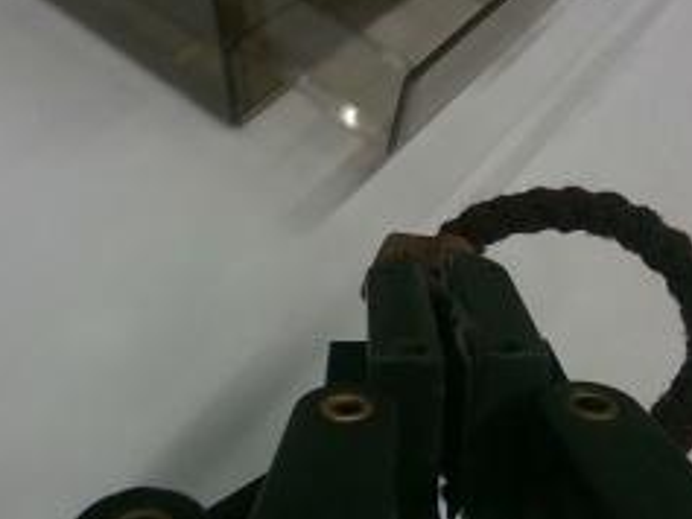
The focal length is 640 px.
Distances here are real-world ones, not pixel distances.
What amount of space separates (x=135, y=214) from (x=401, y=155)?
97 millimetres

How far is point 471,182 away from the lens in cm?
23.2

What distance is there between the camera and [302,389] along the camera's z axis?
0.189 m

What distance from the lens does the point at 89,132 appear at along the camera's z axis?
236mm

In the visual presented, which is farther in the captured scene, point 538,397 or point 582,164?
point 582,164

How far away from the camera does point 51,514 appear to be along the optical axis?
168 mm

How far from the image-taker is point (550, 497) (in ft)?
0.233

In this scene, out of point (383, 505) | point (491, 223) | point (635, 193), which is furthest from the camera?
point (635, 193)

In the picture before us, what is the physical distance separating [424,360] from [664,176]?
202mm

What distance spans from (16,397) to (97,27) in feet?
0.495

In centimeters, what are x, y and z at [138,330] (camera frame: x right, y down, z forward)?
(-6.3, 2.2, 19.6)

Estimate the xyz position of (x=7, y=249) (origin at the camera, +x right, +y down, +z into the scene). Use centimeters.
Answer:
(-11.0, -0.3, 20.9)

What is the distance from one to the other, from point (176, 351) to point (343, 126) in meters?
0.105

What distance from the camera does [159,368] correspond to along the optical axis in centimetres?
19.0

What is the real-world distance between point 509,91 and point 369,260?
10.0cm

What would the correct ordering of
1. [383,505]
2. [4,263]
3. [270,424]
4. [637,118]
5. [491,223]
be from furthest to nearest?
1. [637,118]
2. [4,263]
3. [270,424]
4. [491,223]
5. [383,505]

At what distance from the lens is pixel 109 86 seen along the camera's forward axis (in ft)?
0.815

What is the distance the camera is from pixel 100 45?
260mm

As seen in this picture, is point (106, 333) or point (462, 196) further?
point (462, 196)

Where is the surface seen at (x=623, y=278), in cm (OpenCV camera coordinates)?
(9.5, 0.7, 21.3)

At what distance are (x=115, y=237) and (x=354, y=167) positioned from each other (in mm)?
86

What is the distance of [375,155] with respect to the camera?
23.7 centimetres

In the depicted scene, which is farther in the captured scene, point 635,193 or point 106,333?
point 635,193
